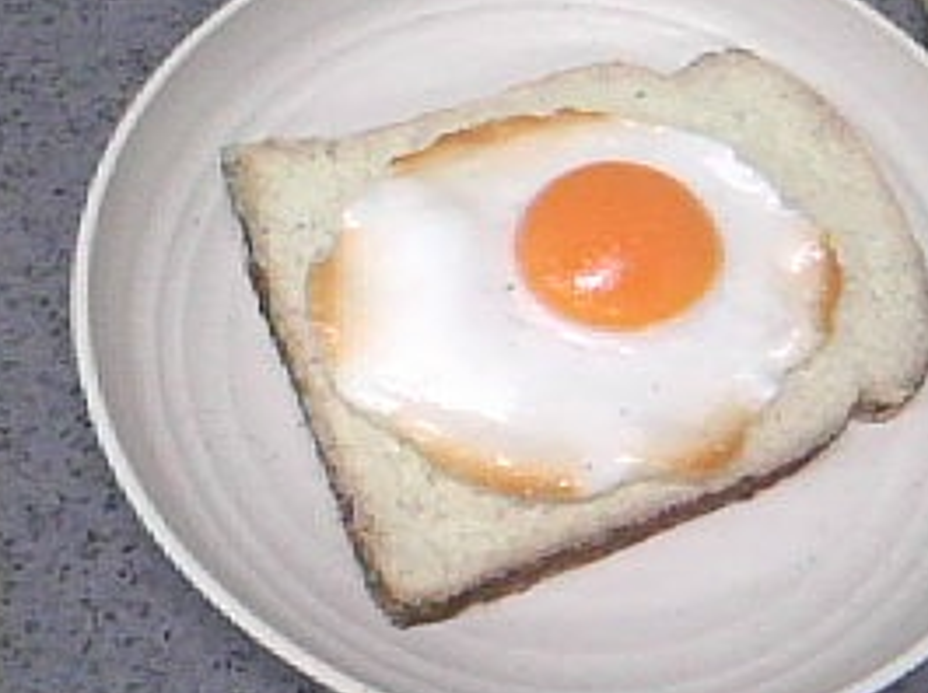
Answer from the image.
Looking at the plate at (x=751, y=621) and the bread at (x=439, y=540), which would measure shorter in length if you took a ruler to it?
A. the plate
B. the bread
B.
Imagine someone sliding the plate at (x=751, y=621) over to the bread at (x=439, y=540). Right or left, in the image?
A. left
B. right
A.
